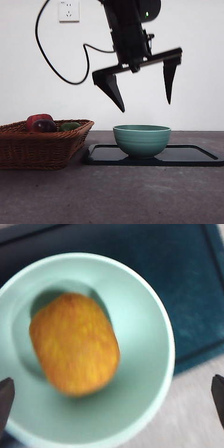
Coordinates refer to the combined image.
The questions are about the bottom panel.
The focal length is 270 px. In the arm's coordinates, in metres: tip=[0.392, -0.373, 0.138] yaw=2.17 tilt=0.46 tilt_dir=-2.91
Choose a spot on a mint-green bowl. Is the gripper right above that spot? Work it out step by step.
Mint-green bowl: at (148, 310)
Spot straight below the gripper: (100, 369)
Offset right in the image ≈ 0.033 m
Offset up in the image ≈ 0.040 m
Image right, in the arm's axes = (cos(yaw), sin(yaw)) = (cos(2.17), sin(2.17)) = (-0.564, 0.826)
Image up, in the arm's axes = (-sin(yaw), cos(yaw)) = (-0.826, -0.564)
Move = offset right · image right + offset up · image up = 0.033 · (-0.564, 0.826) + 0.040 · (-0.826, -0.564) = (-0.052, 0.005) m
Target = tip + move = (0.392, -0.373) + (-0.052, 0.005) = (0.340, -0.368) m
Distance to move = √((-0.052)² + 0.005²) = 0.052 m
Lined up (within 0.02 m)? 0.052 ≥ 0.02, so no
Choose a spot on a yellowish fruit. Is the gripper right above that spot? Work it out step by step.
Yellowish fruit: at (74, 344)
Spot straight below the gripper: (100, 369)
Offset right in the image ≈ -0.018 m
Offset up in the image ≈ 0.017 m
Image right, in the arm's axes = (cos(yaw), sin(yaw)) = (cos(2.17), sin(2.17)) = (-0.564, 0.826)
Image up, in the arm's axes = (-sin(yaw), cos(yaw)) = (-0.826, -0.564)
Move = offset right · image right + offset up · image up = -0.018 · (-0.564, 0.826) + 0.017 · (-0.826, -0.564) = (-0.004, -0.024) m
Target = tip + move = (0.392, -0.373) + (-0.004, -0.024) = (0.388, -0.397) m
Distance to move = √((-0.004)² + (-0.024)²) = 0.024 m
Lined up (within 0.02 m)? 0.024 ≥ 0.02, so no
